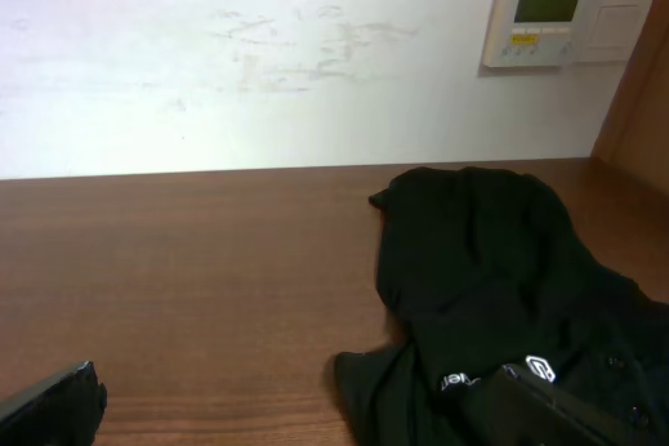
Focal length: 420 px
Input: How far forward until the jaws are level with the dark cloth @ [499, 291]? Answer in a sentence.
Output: Counting only the direction the gripper points, the dark cloth @ [499, 291] is ahead of the jaw tips by 0.231 metres.
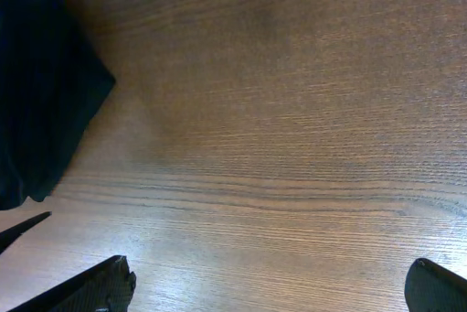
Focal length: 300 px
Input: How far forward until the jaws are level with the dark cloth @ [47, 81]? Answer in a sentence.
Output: Counting only the direction the gripper points, the dark cloth @ [47, 81] is ahead of the jaw tips by 0.227 metres.
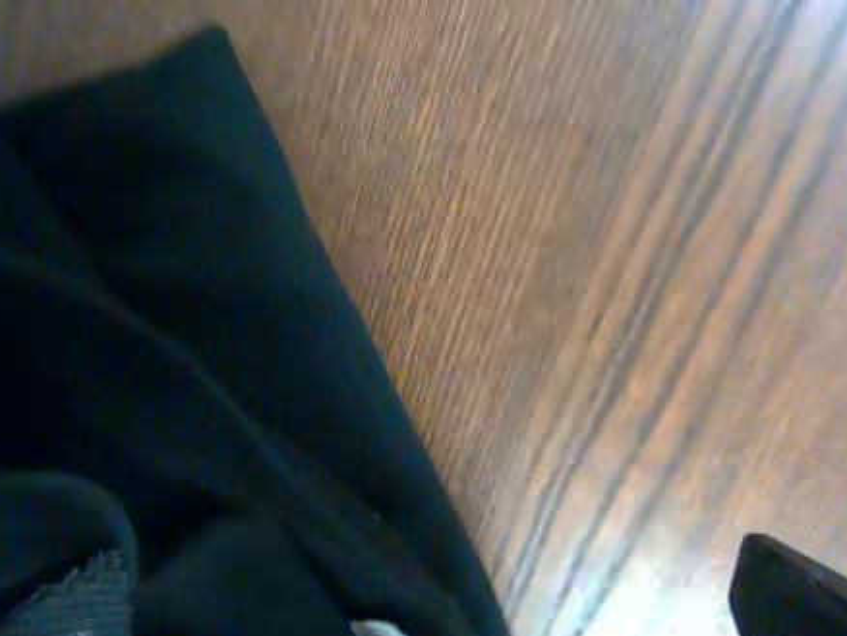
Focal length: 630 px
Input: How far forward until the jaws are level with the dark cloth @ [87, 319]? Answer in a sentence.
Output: Counting only the direction the gripper points, the dark cloth @ [87, 319] is ahead of the jaw tips by 0.064 metres.
